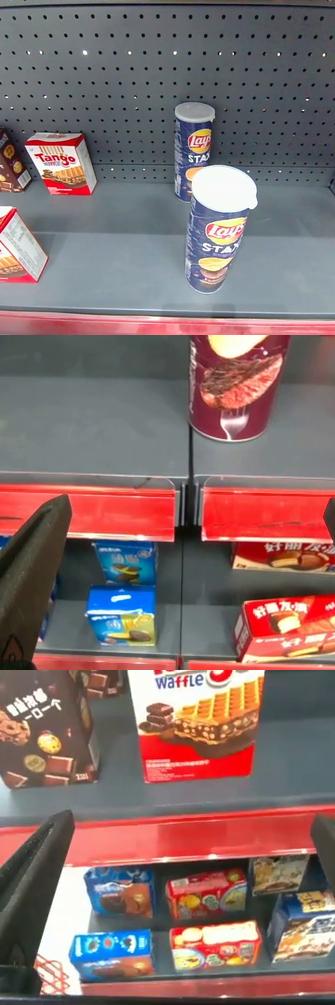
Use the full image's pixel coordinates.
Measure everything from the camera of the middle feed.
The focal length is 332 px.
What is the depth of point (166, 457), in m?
0.25
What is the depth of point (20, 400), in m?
0.30
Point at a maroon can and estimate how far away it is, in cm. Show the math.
Location: (237, 386)
Edges: (190, 388), (275, 388)
Size in pixels = 275 - 190 = 85 px
Real size ≈ 6.1 cm
Distance = focal length * real size / size in pixels = 332 * 6.1 / 85 = 23.8 cm
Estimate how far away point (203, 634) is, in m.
0.55
